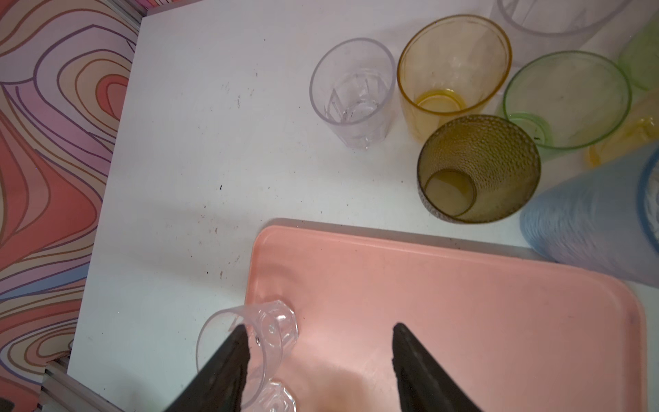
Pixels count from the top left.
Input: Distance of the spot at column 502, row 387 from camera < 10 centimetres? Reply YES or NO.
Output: NO
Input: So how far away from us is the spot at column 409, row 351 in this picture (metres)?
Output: 0.082 metres, roughly.
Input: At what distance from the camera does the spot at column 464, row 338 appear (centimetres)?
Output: Roughly 24.4 centimetres.
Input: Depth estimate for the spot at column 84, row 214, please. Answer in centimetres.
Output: The spot at column 84, row 214 sits about 46.7 centimetres away.
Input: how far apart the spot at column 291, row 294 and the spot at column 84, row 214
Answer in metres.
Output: Roughly 0.510 metres in a straight line.
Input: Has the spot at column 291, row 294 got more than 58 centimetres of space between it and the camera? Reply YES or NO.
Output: NO
